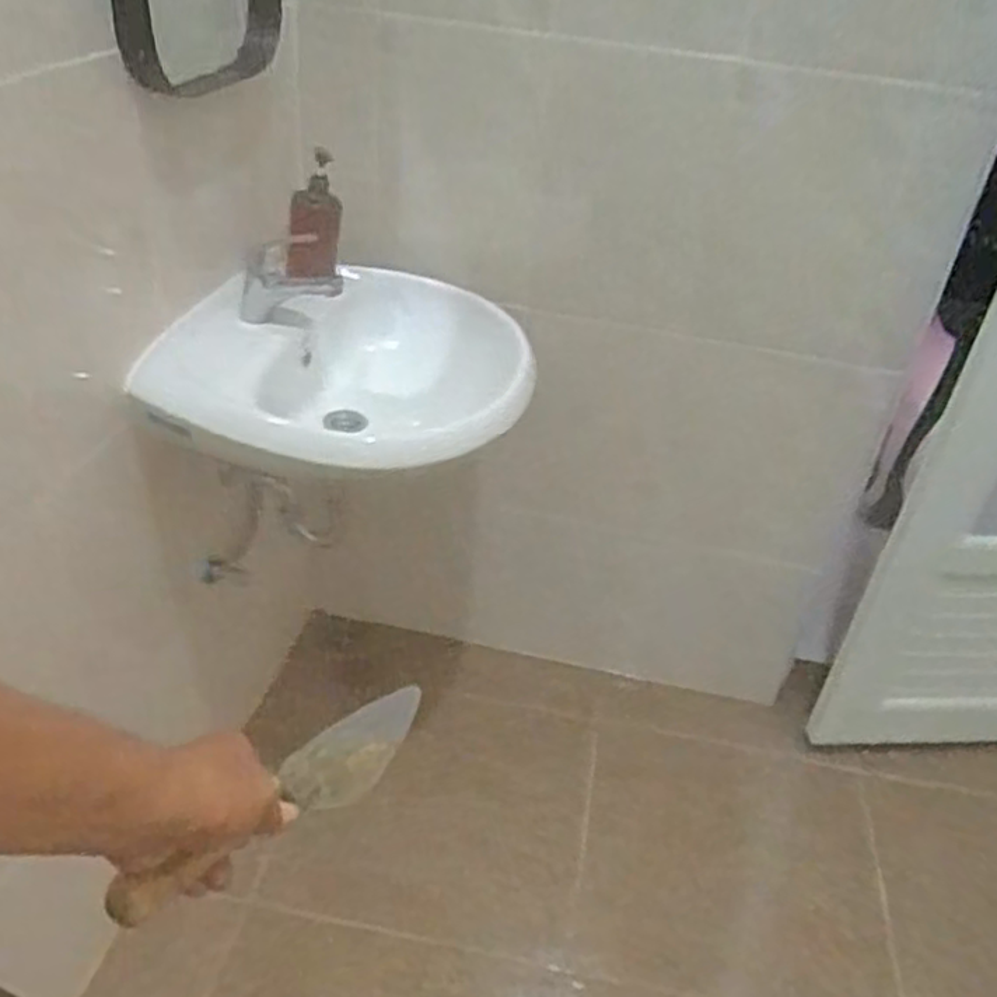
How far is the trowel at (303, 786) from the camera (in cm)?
63.5
